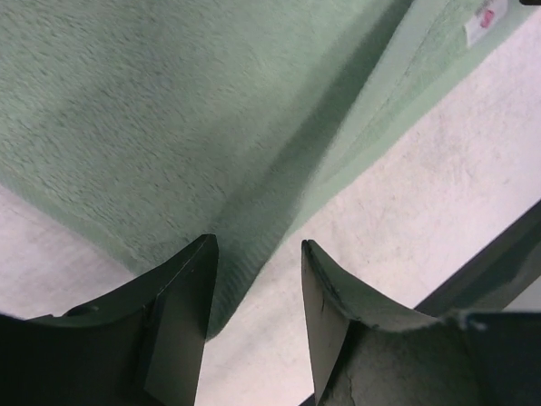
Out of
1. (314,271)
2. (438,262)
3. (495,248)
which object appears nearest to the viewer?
(314,271)

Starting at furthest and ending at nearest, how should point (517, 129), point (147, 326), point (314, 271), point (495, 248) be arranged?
point (495, 248), point (517, 129), point (314, 271), point (147, 326)

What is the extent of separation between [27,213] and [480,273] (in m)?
0.340

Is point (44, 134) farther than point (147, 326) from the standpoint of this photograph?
Yes

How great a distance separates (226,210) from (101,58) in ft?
0.243

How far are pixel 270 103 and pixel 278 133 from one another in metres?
0.013

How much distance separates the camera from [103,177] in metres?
0.129

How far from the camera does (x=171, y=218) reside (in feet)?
0.480

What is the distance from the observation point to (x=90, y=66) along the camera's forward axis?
11.3 centimetres

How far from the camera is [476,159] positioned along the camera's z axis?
9.35 inches

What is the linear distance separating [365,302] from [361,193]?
124mm

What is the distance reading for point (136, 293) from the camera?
86 millimetres

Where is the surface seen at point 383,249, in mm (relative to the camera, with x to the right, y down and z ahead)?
(73, 30, 231)

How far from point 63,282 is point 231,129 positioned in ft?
0.294

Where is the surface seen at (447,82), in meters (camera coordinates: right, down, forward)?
(0.095, -0.065, 0.191)

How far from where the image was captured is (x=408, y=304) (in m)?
0.279

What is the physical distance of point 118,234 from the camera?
14.0 cm

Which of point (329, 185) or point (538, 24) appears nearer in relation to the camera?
point (329, 185)

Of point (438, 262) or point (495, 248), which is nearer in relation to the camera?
point (438, 262)

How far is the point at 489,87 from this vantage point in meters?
0.212

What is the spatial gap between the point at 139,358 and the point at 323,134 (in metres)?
0.122

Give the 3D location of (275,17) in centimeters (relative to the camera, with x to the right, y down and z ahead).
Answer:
(0.2, -6.9, 13.3)

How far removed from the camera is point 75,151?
121 millimetres
